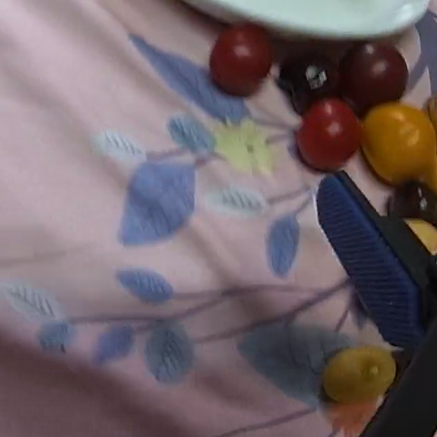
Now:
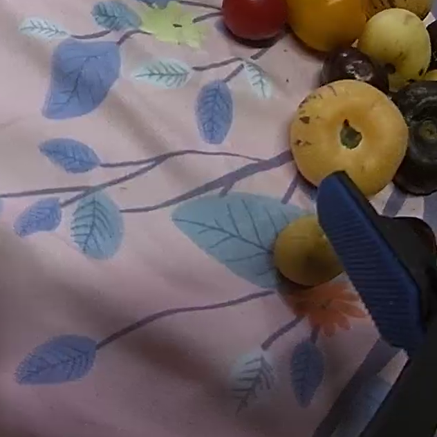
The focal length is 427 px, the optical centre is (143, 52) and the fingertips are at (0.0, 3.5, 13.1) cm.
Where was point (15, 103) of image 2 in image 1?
[89, 226]
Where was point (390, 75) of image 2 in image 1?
out of view
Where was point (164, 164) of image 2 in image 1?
[234, 296]
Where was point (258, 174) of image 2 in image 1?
[316, 305]
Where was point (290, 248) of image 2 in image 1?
[339, 378]
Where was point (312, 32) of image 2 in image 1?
[384, 164]
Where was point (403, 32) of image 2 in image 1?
out of view
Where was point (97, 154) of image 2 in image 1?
[172, 285]
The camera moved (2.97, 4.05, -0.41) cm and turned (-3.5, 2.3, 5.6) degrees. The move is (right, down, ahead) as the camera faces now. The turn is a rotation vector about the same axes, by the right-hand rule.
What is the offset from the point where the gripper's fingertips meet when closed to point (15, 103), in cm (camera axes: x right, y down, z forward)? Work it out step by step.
Same point in image 1: (89, 226)
Lens distortion: too large to triangulate
Estimated depth ≈ 16.5 cm
Right of the camera ≈ -5.1 cm
Down from the camera ≈ 2.0 cm
From the fingertips = (right, down, depth) - fingertips = (-5.1, 2.0, 16.5) - (0.0, 3.5, 13.1) = (-5.1, -1.5, 3.4) cm
Between the fingers? no
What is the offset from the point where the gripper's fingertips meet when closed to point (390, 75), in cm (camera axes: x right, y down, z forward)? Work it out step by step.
Same point in image 1: out of view, so can't triangulate
Estimated depth ≈ 16.8 cm
Right of the camera ≈ 11.1 cm
Down from the camera ≈ 1.0 cm
From the fingertips = (right, down, depth) - fingertips = (11.1, 1.0, 16.8) - (0.0, 3.5, 13.1) = (11.1, -2.5, 3.7) cm
Between the fingers? no
